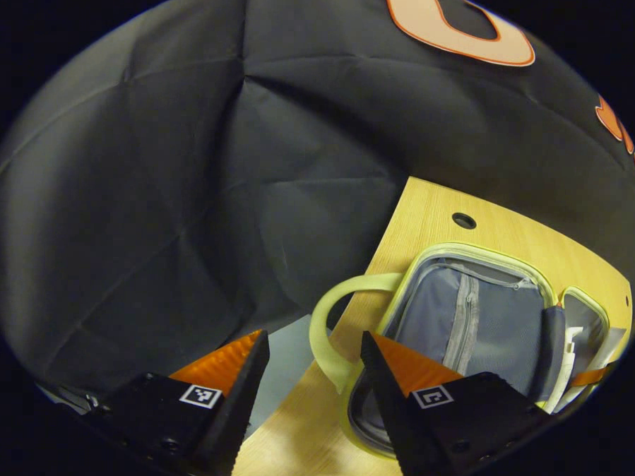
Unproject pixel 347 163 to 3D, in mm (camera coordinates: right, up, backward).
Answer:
(76, 217, -549)

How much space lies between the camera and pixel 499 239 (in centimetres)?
36.7

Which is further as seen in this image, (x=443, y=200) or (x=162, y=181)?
(x=443, y=200)

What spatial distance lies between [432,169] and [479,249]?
0.319 metres

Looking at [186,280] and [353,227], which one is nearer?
[186,280]

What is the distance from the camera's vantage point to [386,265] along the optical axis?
1.016ft

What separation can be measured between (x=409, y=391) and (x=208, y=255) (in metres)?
0.571

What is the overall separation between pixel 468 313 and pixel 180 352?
76.9cm

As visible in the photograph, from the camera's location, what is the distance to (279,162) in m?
0.530

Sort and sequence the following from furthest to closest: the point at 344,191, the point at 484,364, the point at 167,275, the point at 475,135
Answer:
the point at 344,191
the point at 167,275
the point at 475,135
the point at 484,364

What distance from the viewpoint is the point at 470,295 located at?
230mm

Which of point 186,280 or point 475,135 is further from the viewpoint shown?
point 186,280

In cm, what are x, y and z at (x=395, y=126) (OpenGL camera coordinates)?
(17.2, 27.9, -42.2)

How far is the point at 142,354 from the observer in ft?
1.358

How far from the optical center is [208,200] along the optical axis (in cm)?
48.9

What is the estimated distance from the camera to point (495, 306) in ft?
0.691

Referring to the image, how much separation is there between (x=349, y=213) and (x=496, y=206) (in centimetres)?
41.8

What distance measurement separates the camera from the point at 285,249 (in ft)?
2.220

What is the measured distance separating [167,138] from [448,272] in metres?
0.555

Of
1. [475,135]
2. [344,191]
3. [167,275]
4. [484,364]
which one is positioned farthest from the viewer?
[344,191]

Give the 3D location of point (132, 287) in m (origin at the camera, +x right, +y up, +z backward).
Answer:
(-0.414, -0.122, -0.369)

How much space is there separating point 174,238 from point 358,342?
0.455 m

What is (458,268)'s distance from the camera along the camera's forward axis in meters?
0.255
